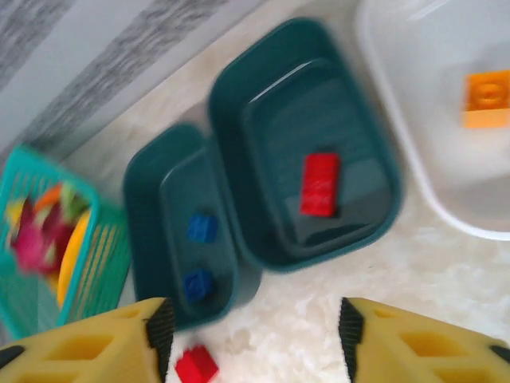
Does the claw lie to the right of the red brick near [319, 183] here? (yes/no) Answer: No.
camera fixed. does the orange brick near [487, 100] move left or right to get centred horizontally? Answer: Left.
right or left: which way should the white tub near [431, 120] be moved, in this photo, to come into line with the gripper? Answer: Left.
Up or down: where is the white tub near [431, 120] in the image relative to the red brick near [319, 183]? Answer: Up.
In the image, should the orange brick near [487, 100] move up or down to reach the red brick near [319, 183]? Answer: Down.
